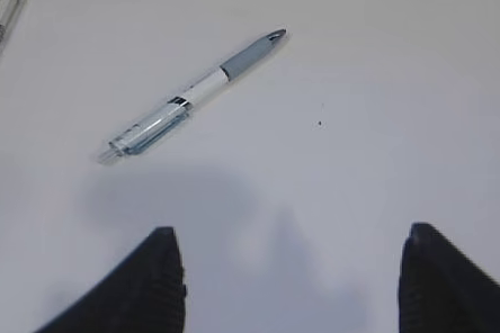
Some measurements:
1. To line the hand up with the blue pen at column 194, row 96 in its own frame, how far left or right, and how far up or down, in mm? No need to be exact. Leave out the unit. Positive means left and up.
(55, -54)
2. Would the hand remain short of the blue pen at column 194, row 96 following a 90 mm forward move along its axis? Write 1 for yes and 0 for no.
1
